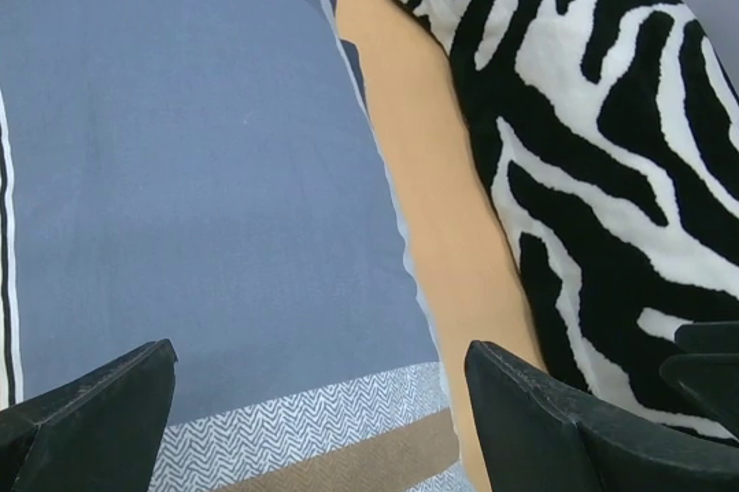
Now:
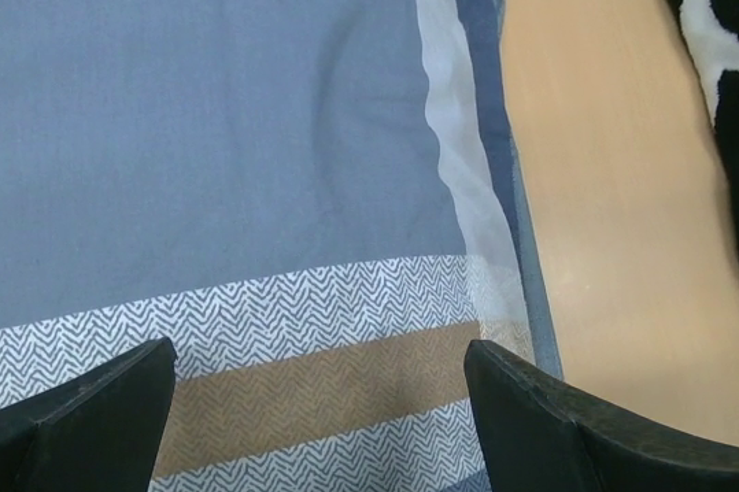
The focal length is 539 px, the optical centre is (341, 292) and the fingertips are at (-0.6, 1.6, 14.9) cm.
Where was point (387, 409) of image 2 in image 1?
[382, 491]
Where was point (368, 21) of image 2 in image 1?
[377, 201]
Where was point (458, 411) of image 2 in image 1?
[426, 488]
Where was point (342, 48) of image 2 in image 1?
[369, 220]
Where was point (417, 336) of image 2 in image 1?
[399, 431]
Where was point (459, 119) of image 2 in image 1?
[415, 265]
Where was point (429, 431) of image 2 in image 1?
out of view
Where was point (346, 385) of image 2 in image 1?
[354, 475]
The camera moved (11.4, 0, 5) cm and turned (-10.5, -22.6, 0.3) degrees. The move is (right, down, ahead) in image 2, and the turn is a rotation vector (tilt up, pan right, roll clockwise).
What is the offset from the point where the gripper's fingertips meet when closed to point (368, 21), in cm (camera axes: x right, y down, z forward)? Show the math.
Match in image 1: (377, 201)
Lens distortion: small
With the camera's turn undone = (377, 201) rotated by (10.5, 22.6, -0.3) degrees = (617, 75)
Parallax in x = 617 - 368 = 249 px
Pixels from centre = 617 - 341 = 276 px
Depth = (focal length * move right - pixels from centre * move ahead) / parallax = (539 * 11.4 - 276 * 5) / 249 = (6144.6 - 1380) / 249 = 4764.6 / 249 = 19.1 cm
Right of the camera = (x - centre x) * depth / focal length = (368 - 341) * 19.1 / 539 = 1.0 cm
Down from the camera = (y - centre y) * depth / focal length = (21 - 292) * 19.1 / 539 = -9.6 cm
From the fingertips = (right, down, depth) - fingertips = (1.0, -9.6, 19.1) - (-0.6, 1.6, 14.9) = (1.6, -11.2, 4.2) cm
Between the fingers? no
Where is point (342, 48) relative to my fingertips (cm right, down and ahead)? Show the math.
Match in image 1: (369, 220)
Lens distortion: small
With the camera's turn undone = (369, 220) rotated by (10.5, 22.6, -0.3) degrees = (606, 100)
Parallax in x = 606 - 342 = 264 px
Pixels from centre = 606 - 341 = 265 px
Depth = (focal length * move right - pixels from centre * move ahead) / parallax = (539 * 11.4 - 265 * 5) / 264 = (6144.6 - 1325) / 264 = 4819.6 / 264 = 18.3 cm
Right of the camera = (x - centre x) * depth / focal length = (342 - 341) * 18.3 / 539 = 0.0 cm
Down from the camera = (y - centre y) * depth / focal length = (48 - 292) * 18.3 / 539 = -8.3 cm
From the fingertips = (right, down, depth) - fingertips = (0.0, -8.3, 18.3) - (-0.6, 1.6, 14.9) = (0.6, -9.9, 3.4) cm
Between the fingers? no
